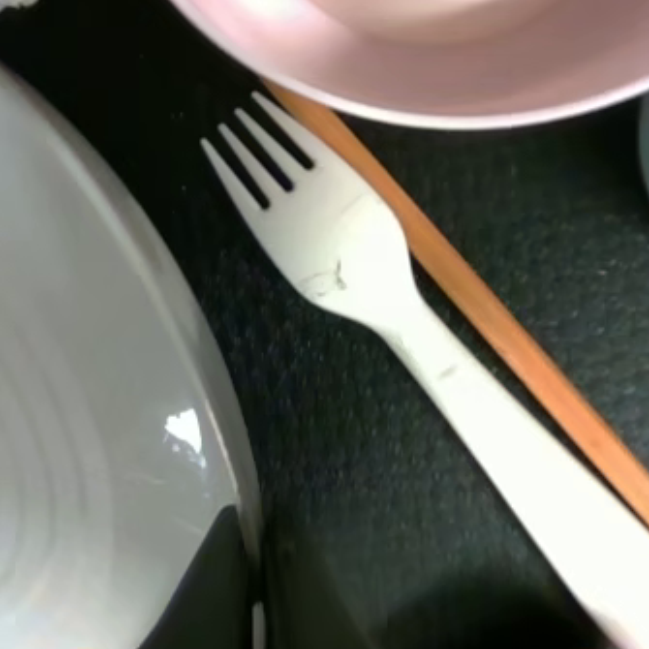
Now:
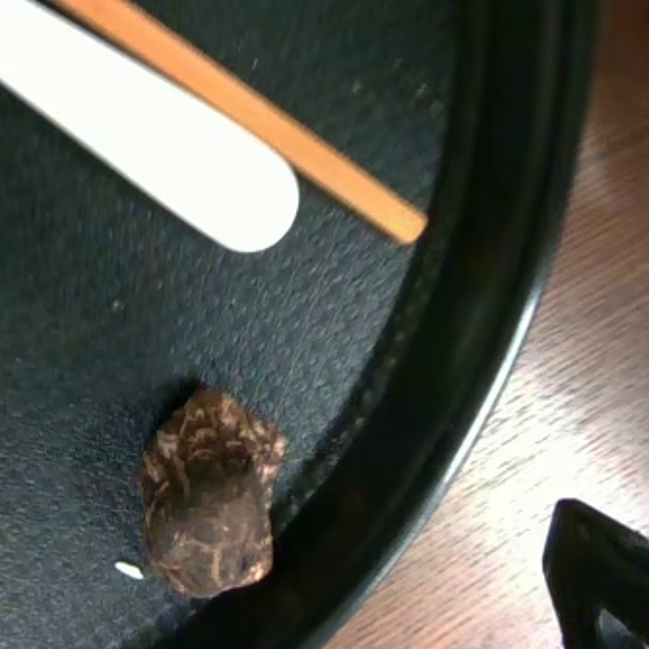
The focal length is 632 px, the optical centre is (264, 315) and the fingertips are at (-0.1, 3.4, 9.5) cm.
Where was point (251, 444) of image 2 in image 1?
out of view
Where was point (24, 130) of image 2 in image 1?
[483, 506]
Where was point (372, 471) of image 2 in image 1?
out of view
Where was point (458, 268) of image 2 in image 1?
out of view
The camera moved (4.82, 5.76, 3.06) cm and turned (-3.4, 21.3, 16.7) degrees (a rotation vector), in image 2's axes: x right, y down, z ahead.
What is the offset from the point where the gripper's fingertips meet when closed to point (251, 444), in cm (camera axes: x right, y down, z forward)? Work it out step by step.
Same point in image 1: out of view, so can't triangulate
Estimated depth: about 14.4 cm
Right of the camera = (x - centre x) * depth / focal length = (251 - 264) * 14.4 / 632 = -0.3 cm
Down from the camera = (y - centre y) * depth / focal length = (444 - 315) * 14.4 / 632 = 2.9 cm
From the fingertips = (right, down, depth) - fingertips = (-0.3, 2.9, 14.4) - (-0.1, 3.4, 9.5) = (-0.2, -0.5, 4.9) cm
If I closed now, would that point be between the fingertips? no
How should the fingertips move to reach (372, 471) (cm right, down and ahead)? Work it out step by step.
Same point in image 1: out of view, so can't triangulate
Estimated depth: about 15.6 cm
Right of the camera = (x - centre x) * depth / focal length = (372 - 264) * 15.6 / 632 = 2.7 cm
Down from the camera = (y - centre y) * depth / focal length = (471 - 315) * 15.6 / 632 = 3.9 cm
From the fingertips = (right, down, depth) - fingertips = (2.7, 3.9, 15.6) - (-0.1, 3.4, 9.5) = (2.8, 0.5, 6.1) cm
If I closed now, would that point be between the fingertips? no
